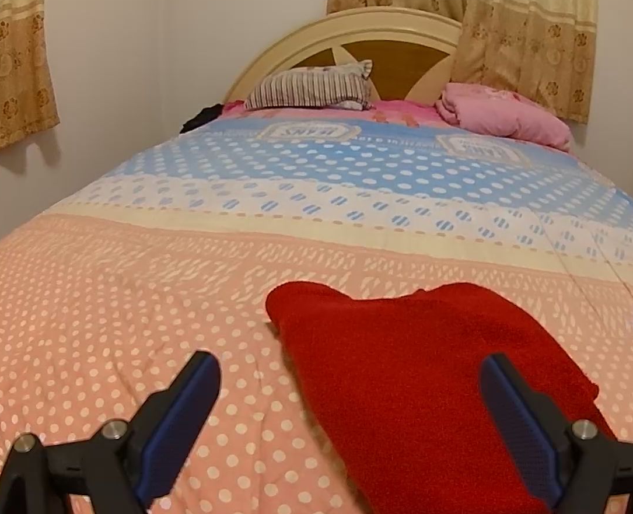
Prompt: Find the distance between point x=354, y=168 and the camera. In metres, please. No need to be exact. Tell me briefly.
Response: The depth of point x=354, y=168 is 0.80 m.

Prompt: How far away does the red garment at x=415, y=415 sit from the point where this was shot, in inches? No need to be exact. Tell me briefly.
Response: The red garment at x=415, y=415 is at a depth of 8 in.

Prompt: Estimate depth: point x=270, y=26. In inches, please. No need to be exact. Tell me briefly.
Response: In camera coordinates, point x=270, y=26 has a depth of 68 in.

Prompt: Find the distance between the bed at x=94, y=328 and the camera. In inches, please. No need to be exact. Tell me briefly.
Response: The bed at x=94, y=328 is at a depth of 14 in.

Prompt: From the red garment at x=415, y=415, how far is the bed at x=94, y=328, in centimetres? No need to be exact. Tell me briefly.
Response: Straight-line distance, the red garment at x=415, y=415 to the bed at x=94, y=328: 35 cm.

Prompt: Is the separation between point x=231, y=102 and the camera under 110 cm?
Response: No

